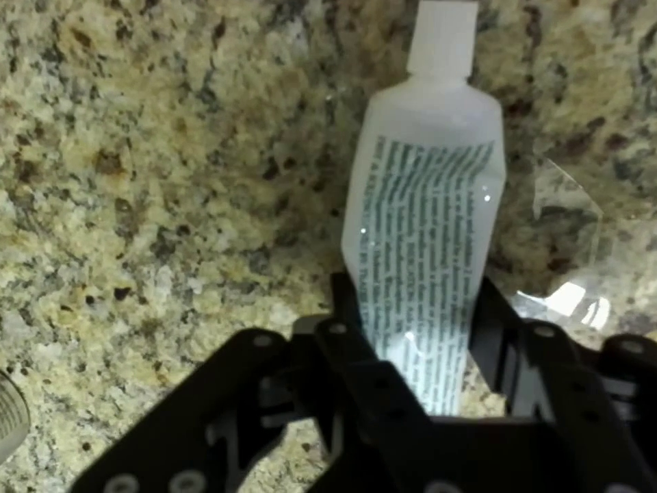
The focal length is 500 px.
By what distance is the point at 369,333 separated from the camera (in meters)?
0.15

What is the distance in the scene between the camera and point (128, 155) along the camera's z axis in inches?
7.07

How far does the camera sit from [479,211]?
143mm

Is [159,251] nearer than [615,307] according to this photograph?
No

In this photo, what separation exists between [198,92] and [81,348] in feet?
0.40

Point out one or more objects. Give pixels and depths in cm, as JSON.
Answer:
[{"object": "shoulder", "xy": [434, 113], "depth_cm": 13.2}, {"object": "white tube", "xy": [423, 206], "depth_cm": 14.2}]

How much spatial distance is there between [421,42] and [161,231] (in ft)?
0.37

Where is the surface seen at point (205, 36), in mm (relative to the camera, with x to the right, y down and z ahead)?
(-40, -67, 161)

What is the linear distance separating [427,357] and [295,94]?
93mm

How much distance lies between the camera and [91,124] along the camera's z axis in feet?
0.59

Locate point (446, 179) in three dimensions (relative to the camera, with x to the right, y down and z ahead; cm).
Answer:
(3.3, -1.9, 13.9)

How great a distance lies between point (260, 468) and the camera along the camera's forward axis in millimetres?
214

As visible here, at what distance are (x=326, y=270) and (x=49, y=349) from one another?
130 millimetres

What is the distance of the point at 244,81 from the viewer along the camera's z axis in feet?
0.54

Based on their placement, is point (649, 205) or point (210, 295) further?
point (210, 295)

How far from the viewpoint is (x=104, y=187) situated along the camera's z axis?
185 millimetres

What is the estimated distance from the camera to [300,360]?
121mm

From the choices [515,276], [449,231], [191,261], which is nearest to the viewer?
[449,231]
